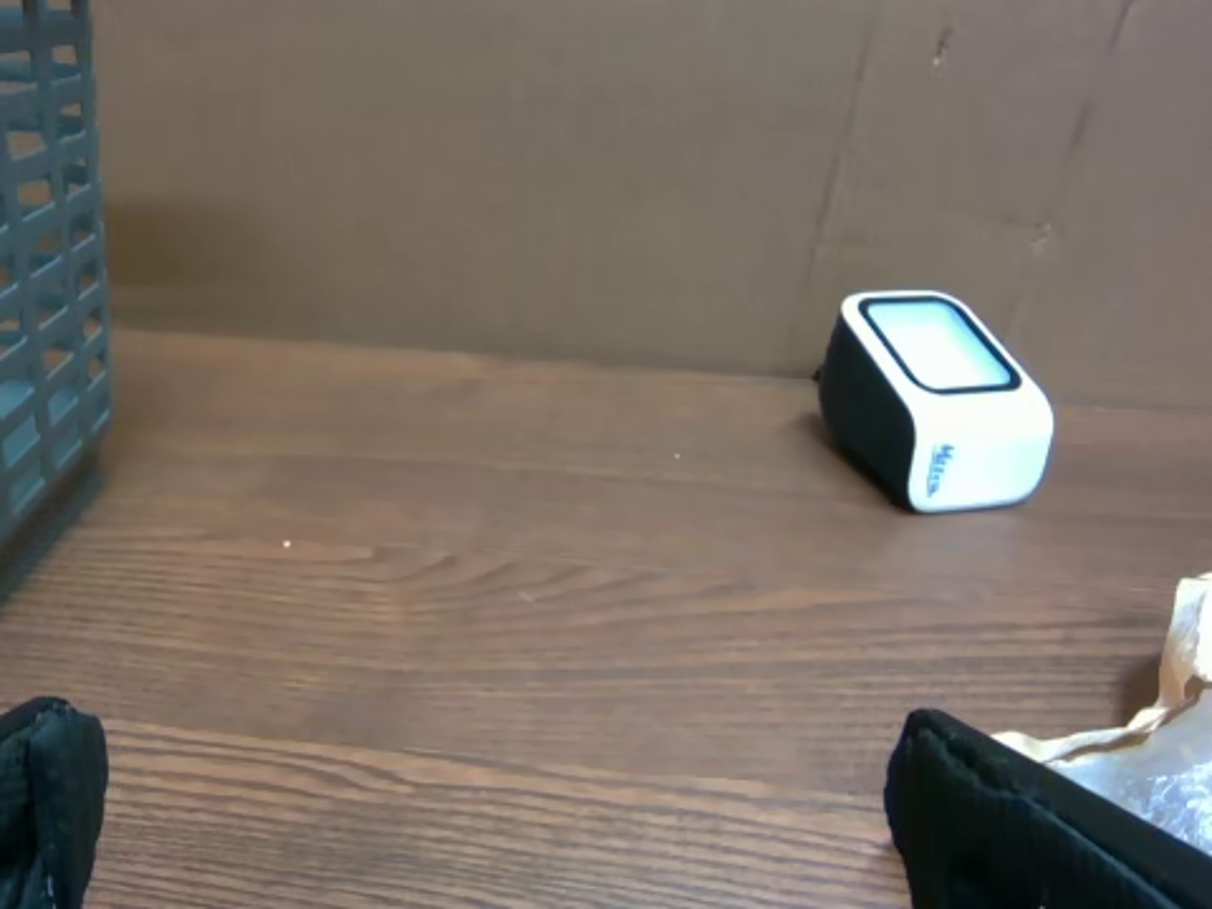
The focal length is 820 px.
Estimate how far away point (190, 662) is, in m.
0.33
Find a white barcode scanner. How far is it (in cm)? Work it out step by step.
Pixel: (935, 407)
Edge pixels: (839, 313), (1023, 497)
Apparent size = sqrt((1023 - 839)^2 + (497 - 313)^2) = 260 px
Physical size: about 14.5 cm
Depth = focal length * physical size / apparent size = 820 * 14.5 / 260 = 45.7 cm
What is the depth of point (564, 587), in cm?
38.5
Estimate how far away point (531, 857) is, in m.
0.26
